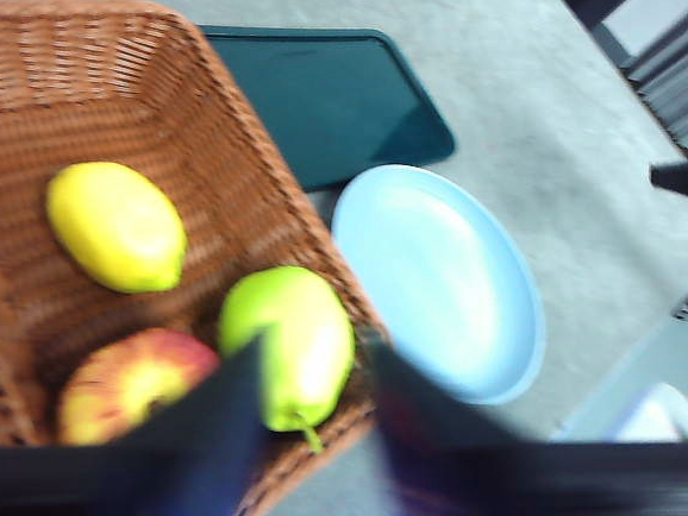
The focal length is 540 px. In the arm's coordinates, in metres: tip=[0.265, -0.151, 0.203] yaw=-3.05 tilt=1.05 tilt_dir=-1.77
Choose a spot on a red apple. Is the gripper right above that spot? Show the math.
Red apple: at (129, 385)
Where the gripper would land: (145, 483)
Offset right in the picture: about -0.027 m
Offset up in the picture: about 0.020 m
Picture right, in the arm's axes = (cos(yaw), sin(yaw)) = (cos(-3.05), sin(-3.05)) = (-0.996, -0.091)
Picture up, in the arm's axes = (-sin(yaw), cos(yaw)) = (0.091, -0.996)
Move = offset right * picture right + offset up * picture up = -0.027 * (-0.996, -0.091) + 0.020 * (0.091, -0.996) = (0.029, -0.017) m
Goal = tip + move = (0.265, -0.151) + (0.029, -0.017) = (0.294, -0.168) m
Length of the move = sqrt(0.029^2 + (-0.017)^2) = 0.034 m
Lined up (within 0.02 m)? 0.034 >= 0.02, so no
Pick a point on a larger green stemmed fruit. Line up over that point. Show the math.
Larger green stemmed fruit: at (289, 338)
Where the gripper would land: (145, 483)
Offset right in the picture: about 0.041 m
Offset up in the picture: about 0.053 m
Picture right, in the arm's axes = (cos(yaw), sin(yaw)) = (cos(-3.05), sin(-3.05)) = (-0.996, -0.091)
Picture up, in the arm's axes = (-sin(yaw), cos(yaw)) = (0.091, -0.996)
Move = offset right * picture right + offset up * picture up = 0.041 * (-0.996, -0.091) + 0.053 * (0.091, -0.996) = (-0.036, -0.057) m
Goal = tip + move = (0.265, -0.151) + (-0.036, -0.057) = (0.229, -0.208) m
Length of the move = sqrt((-0.036)^2 + (-0.057)^2) = 0.067 m
Lined up to begin with (within 0.02 m)? 0.067 >= 0.02, so no
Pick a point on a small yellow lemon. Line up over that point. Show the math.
Small yellow lemon: at (117, 226)
Where the gripper would land: (145, 483)
Offset right in the picture: about -0.046 m
Offset up in the picture: about 0.101 m
Picture right, in the arm's axes = (cos(yaw), sin(yaw)) = (cos(-3.05), sin(-3.05)) = (-0.996, -0.091)
Picture up, in the arm's axes = (-sin(yaw), cos(yaw)) = (0.091, -0.996)
Move = offset right * picture right + offset up * picture up = -0.046 * (-0.996, -0.091) + 0.101 * (0.091, -0.996) = (0.055, -0.096) m
Goal = tip + move = (0.265, -0.151) + (0.055, -0.096) = (0.320, -0.247) m
Length of the move = sqrt(0.055^2 + (-0.096)^2) = 0.111 m
Lined up to begin with (within 0.02 m)? 0.111 >= 0.02, so no
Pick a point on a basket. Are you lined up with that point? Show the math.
Basket: at (212, 118)
Where the gripper would land: (145, 483)
Offset right in the picture: about -0.007 m, after correcting for the viewing angle (in raw pixels, the point is right of the landing spot)
Offset up in the picture: about 0.211 m
Picture right, in the arm's axes = (cos(yaw), sin(yaw)) = (cos(-3.05), sin(-3.05)) = (-0.996, -0.091)
Picture up, in the arm's axes = (-sin(yaw), cos(yaw)) = (0.091, -0.996)
Move = offset right * picture right + offset up * picture up = -0.007 * (-0.996, -0.091) + 0.211 * (0.091, -0.996) = (0.026, -0.210) m
Goal = tip + move = (0.265, -0.151) + (0.026, -0.210) = (0.291, -0.361) m
Length of the move = sqrt(0.026^2 + (-0.210)^2) = 0.212 m
Lined up (within 0.02 m)? 0.212 >= 0.02, so no
